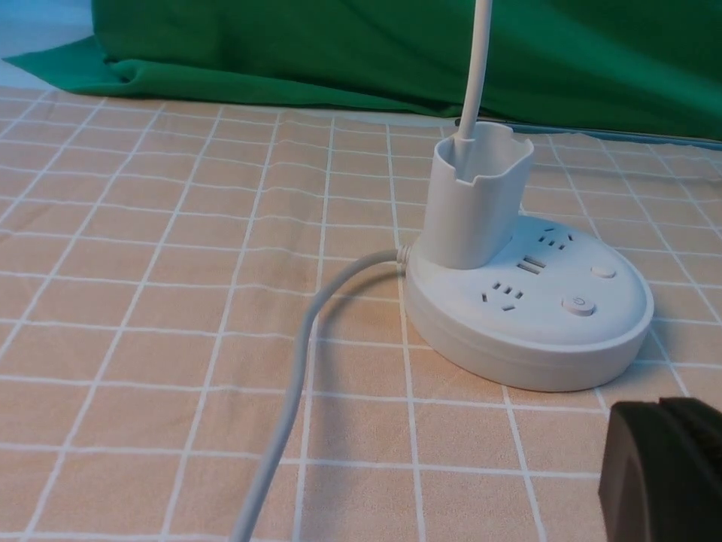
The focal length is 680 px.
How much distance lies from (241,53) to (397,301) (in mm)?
353

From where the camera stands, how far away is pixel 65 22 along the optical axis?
2.672ft

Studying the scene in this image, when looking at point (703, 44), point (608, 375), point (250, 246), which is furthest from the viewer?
point (703, 44)

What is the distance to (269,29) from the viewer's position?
2.054 feet

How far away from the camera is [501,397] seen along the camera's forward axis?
0.339 metres

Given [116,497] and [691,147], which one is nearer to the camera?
[116,497]

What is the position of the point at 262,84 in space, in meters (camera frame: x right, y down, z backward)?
(-0.091, -0.173, -0.643)

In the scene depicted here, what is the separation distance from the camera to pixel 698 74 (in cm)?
61.4

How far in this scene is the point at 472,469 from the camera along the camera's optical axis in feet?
0.984

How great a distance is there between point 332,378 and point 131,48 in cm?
45.5

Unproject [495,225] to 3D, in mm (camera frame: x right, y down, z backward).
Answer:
(73, -25, -366)

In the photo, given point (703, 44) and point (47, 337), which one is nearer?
point (47, 337)

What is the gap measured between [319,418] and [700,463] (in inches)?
9.54

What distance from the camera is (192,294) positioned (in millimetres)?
396

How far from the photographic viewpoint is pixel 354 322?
383 mm

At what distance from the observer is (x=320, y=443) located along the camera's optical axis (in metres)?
0.308

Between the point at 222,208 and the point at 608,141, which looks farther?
the point at 608,141

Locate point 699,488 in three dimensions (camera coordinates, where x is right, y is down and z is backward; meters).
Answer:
(0.045, 0.029, -0.088)

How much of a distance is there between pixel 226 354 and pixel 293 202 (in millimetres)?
170

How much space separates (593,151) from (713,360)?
286 millimetres

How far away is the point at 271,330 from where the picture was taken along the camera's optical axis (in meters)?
0.374

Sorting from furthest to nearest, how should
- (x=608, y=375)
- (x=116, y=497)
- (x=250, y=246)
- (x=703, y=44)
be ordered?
(x=703, y=44) → (x=250, y=246) → (x=608, y=375) → (x=116, y=497)

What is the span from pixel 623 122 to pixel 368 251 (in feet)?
1.096
